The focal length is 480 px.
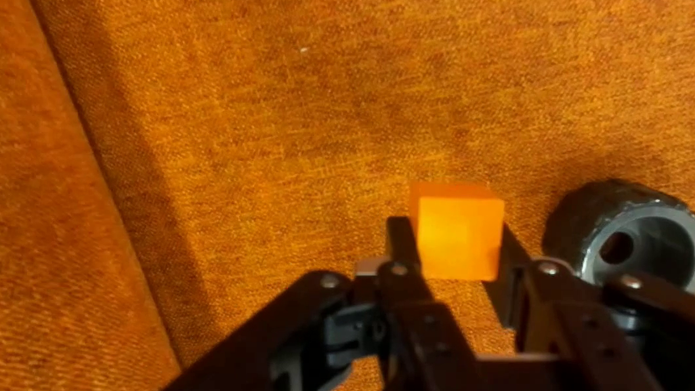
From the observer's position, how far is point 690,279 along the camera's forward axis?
191 millimetres

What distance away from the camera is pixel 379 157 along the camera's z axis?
209 mm

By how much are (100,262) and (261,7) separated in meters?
0.12

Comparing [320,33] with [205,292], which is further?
[205,292]

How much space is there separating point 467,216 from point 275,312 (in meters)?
0.07

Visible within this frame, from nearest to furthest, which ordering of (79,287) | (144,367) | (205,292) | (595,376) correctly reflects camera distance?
(595,376) → (79,287) → (144,367) → (205,292)

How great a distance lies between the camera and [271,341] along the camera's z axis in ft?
0.32

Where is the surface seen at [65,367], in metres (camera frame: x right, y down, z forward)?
(-0.087, 0.053, 0.153)

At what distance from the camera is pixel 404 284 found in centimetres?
12.0

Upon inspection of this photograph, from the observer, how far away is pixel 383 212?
215mm

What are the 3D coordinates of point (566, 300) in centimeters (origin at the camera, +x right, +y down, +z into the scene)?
(5.0, 2.4, 10.9)

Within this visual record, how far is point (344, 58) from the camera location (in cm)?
20.0

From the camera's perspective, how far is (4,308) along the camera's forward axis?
0.454ft

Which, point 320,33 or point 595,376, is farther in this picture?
point 320,33

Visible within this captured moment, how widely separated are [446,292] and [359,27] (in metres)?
0.12

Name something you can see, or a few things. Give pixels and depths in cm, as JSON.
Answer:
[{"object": "orange cube", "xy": [462, 239], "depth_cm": 14.6}, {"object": "orange couch", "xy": [302, 105], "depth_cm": 20.5}, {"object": "black hollow cylinder", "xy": [637, 235], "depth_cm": 20.6}]

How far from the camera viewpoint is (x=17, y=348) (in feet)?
0.46
